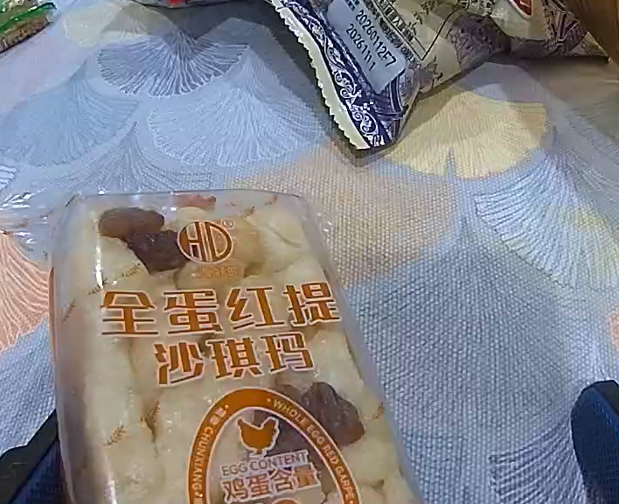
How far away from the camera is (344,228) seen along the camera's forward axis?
0.443 feet

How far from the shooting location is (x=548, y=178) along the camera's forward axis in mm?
141

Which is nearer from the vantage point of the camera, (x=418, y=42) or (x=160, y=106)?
(x=418, y=42)

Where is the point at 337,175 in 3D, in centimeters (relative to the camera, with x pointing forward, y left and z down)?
(14.5, -0.7, -2.1)

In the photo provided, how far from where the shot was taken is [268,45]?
0.18 meters

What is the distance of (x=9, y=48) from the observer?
200 mm

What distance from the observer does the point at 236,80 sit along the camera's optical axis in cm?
17.1

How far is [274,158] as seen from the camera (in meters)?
0.15

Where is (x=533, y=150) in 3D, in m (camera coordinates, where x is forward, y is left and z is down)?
(0.146, -0.065, -0.029)

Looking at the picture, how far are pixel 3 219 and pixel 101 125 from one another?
44mm

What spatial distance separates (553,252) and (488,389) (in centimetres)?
4.2

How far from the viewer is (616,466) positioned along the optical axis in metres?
0.08

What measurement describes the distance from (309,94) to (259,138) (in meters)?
0.02

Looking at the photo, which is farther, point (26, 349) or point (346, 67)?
point (346, 67)

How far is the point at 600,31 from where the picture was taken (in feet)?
0.44

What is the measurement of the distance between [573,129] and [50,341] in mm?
160

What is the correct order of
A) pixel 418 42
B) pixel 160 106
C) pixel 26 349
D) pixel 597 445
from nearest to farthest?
pixel 597 445 → pixel 26 349 → pixel 418 42 → pixel 160 106

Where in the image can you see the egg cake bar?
(231,404)
